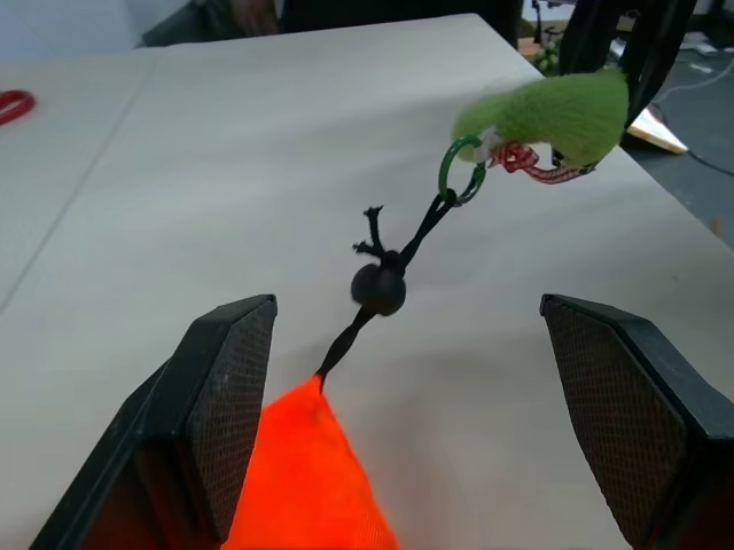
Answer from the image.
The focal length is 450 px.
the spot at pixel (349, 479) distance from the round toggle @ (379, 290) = 6 cm.
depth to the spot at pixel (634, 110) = 15 cm.
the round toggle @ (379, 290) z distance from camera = 15 cm.
